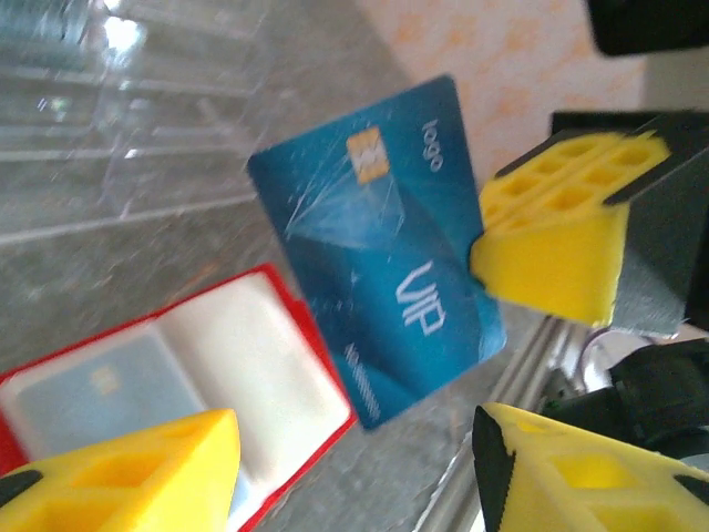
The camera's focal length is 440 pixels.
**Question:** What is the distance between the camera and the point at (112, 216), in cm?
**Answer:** ~22.2 centimeters

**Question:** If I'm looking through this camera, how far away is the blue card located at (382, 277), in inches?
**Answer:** ~4.3 inches

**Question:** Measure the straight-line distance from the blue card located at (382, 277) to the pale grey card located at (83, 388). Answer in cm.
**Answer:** ~13.3 centimeters

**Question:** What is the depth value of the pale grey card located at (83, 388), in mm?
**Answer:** ~167 millimeters

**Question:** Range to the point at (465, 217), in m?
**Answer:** ~0.115 meters

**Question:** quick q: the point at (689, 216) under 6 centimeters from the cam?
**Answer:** no

